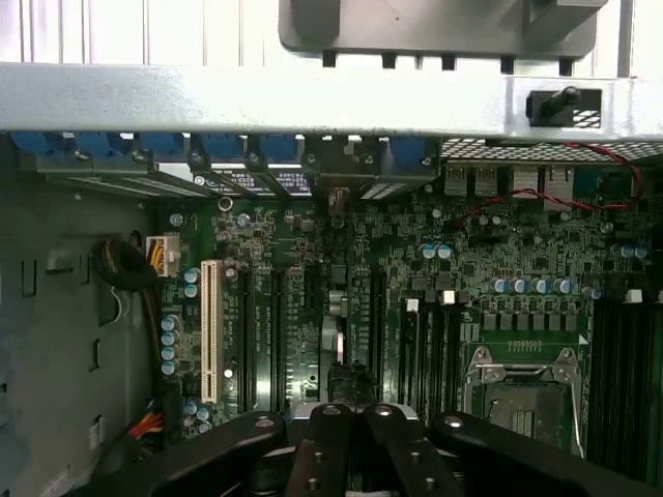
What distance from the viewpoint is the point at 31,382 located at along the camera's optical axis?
0.509 feet

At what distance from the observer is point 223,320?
0.841 ft

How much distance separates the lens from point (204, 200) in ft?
0.832

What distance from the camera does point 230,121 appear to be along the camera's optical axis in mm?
103

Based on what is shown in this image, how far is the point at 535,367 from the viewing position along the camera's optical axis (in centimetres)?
25.9

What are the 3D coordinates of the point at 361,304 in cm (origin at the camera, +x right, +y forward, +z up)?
(1.9, 25.6, -3.2)

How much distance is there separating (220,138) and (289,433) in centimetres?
9.1

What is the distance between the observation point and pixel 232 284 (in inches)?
10.05

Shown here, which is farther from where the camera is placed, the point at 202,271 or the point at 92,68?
the point at 202,271

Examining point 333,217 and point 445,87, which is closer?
point 445,87

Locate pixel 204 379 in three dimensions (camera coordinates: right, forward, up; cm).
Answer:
(-7.6, 24.6, -7.7)

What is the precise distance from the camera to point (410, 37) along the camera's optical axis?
26.6cm

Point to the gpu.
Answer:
[332,346]

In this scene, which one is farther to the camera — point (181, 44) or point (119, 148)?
point (181, 44)

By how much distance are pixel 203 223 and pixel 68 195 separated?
0.086 meters

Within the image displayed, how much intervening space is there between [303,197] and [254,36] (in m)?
0.115

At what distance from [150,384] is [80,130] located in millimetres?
196

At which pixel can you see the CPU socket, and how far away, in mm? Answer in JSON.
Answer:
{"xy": [523, 387], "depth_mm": 259}

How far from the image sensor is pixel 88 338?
193 millimetres
